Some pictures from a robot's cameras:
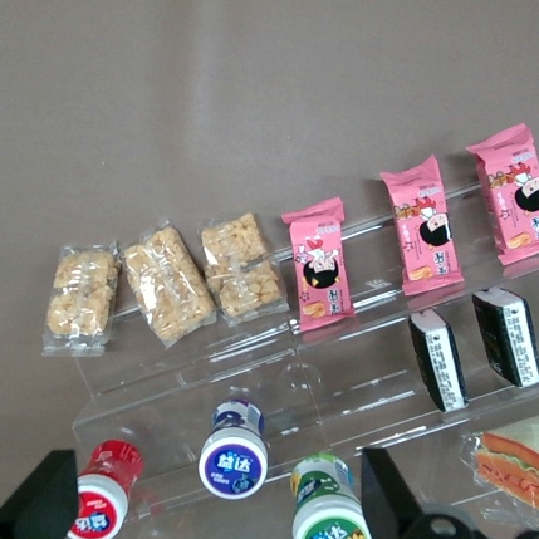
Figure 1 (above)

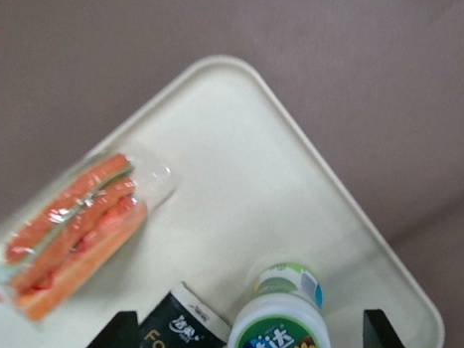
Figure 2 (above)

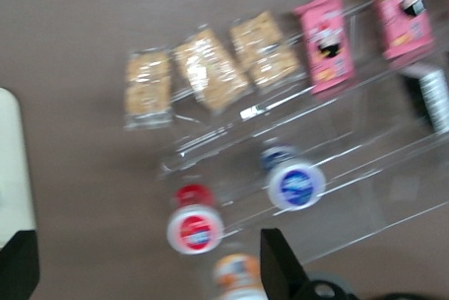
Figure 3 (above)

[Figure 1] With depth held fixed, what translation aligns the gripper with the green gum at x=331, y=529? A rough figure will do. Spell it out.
right by sixty millimetres, down by one hundred thirty millimetres
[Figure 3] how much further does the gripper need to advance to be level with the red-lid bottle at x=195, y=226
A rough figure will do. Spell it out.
two hundred sixty-two millimetres
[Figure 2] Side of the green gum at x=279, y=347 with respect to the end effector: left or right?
right
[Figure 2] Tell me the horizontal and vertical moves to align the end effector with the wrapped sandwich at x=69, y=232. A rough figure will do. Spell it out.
left by one hundred eleven millimetres, up by seventeen millimetres
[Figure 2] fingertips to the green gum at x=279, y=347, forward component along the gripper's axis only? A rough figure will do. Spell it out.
thirty-one millimetres
